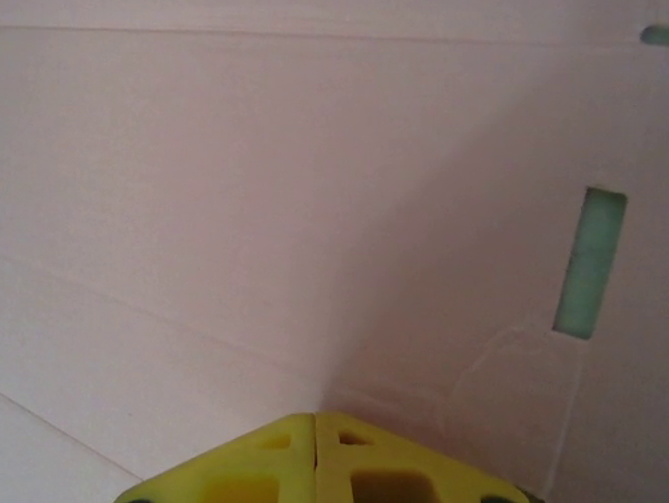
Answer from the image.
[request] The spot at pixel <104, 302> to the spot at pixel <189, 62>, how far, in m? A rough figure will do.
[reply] 0.06 meters
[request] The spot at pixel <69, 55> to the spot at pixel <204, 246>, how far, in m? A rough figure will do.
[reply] 0.06 meters
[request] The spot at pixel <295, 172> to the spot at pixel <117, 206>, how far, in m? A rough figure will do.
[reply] 0.05 meters
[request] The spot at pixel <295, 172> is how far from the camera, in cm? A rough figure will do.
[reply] 9 centimeters
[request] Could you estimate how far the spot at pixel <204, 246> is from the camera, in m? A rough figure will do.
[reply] 0.10 meters
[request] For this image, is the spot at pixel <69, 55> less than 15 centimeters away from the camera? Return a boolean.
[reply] True
